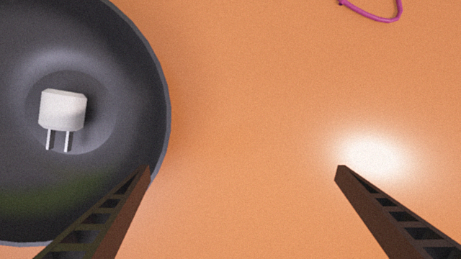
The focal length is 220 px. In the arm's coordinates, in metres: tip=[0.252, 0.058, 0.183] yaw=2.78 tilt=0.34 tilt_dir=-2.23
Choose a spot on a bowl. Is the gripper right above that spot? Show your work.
Bowl: pixel (113, 116)
Going straight down, the gripper lands at: (223, 142)
Error right in the image ≈ -0.093 m
Error up in the image ≈ 0.023 m
Image right, in the arm's axes = (cos(yaw), sin(yaw)) = (cos(2.78), sin(2.78)) = (-0.935, 0.354)
Image up, in the arm's axes = (-sin(yaw), cos(yaw)) = (-0.354, -0.935)
Move = error right * image right + error up * image up = -0.093 * (-0.935, 0.354) + 0.023 * (-0.354, -0.935) = (0.079, -0.054) m
New position = tip + move = (0.252, 0.058) + (0.079, -0.054) = (0.331, 0.004) m
Distance to move = sqrt(0.079^2 + (-0.054)^2) = 0.096 m
Lined up (within 0.02 m)? 0.096 >= 0.02, so no
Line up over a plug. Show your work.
Plug: pixel (61, 114)
Going straight down, the gripper lands at: (223, 142)
Error right in the image ≈ -0.118 m
Error up in the image ≈ 0.025 m
Image right, in the arm's axes = (cos(yaw), sin(yaw)) = (cos(2.78), sin(2.78)) = (-0.935, 0.354)
Image up, in the arm's axes = (-sin(yaw), cos(yaw)) = (-0.354, -0.935)
Move = error right * image right + error up * image up = -0.118 * (-0.935, 0.354) + 0.025 * (-0.354, -0.935) = (0.101, -0.065) m
New position = tip + move = (0.252, 0.058) + (0.101, -0.065) = (0.353, -0.007) m
Distance to move = sqrt(0.101^2 + (-0.065)^2) = 0.120 m
Lined up to begin with (within 0.02 m)? 0.120 >= 0.02, so no
